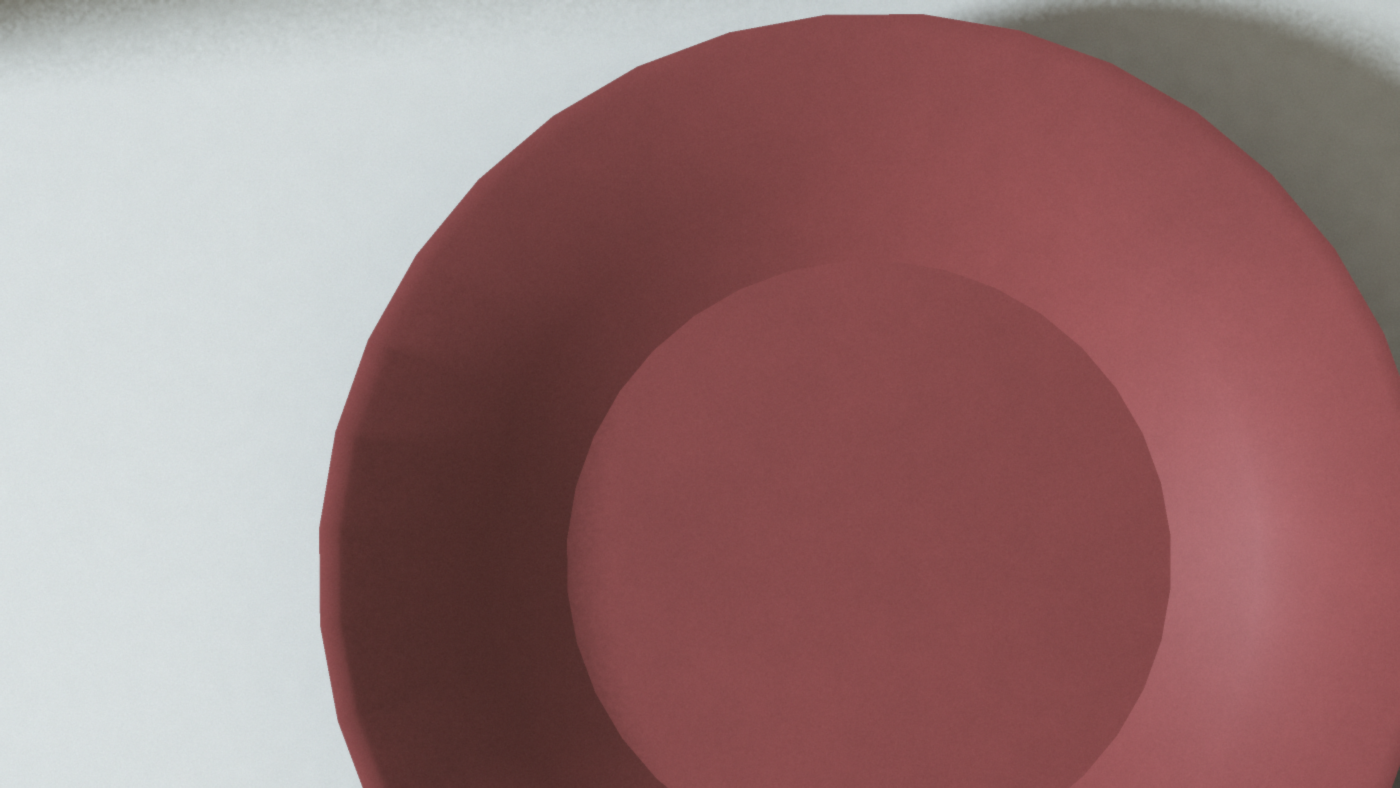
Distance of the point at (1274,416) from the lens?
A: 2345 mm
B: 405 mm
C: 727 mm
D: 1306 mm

B

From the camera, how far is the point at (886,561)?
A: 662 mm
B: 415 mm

B

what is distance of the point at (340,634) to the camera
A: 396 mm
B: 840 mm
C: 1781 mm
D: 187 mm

A

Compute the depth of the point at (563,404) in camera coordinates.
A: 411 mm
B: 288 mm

A

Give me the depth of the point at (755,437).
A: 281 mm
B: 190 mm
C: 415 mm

C

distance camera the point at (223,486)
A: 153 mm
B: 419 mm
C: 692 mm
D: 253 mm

B

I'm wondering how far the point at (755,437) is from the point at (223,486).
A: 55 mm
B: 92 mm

B

